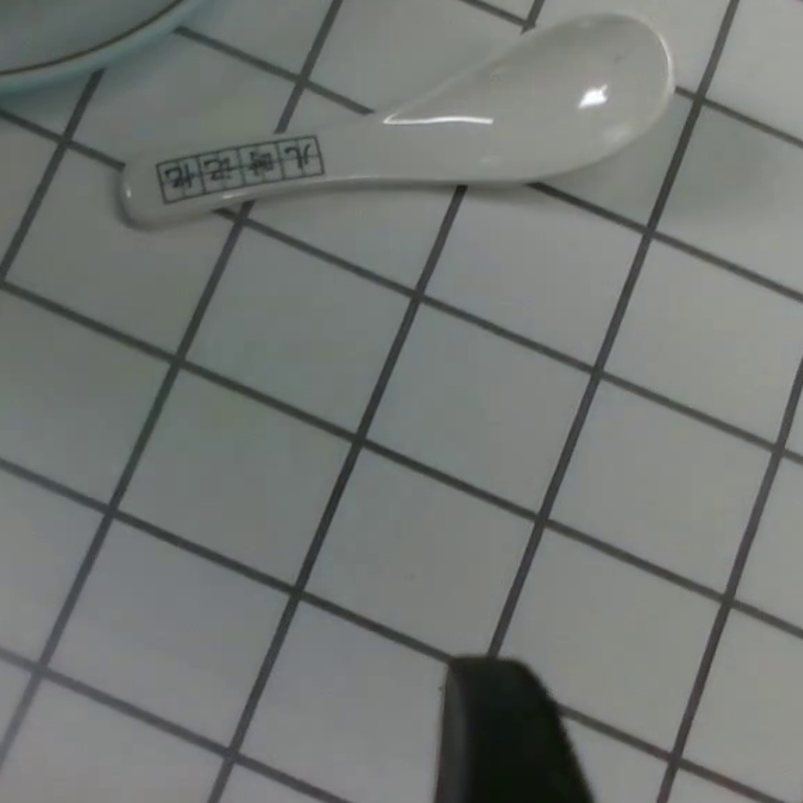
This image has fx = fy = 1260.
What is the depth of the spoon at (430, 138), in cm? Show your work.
True size ≈ 12.5 cm
Endpoints: (173, 221), (672, 62)
Apparent size = sqrt((672 - 173)^2 + (221 - 62)^2) = 524 px
Depth = focal length * true size / apparent size = 1260 * 12.5 / 524 = 30.1 cm
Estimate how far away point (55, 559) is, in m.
0.296
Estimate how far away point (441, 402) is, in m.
0.311
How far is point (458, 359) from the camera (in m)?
0.314
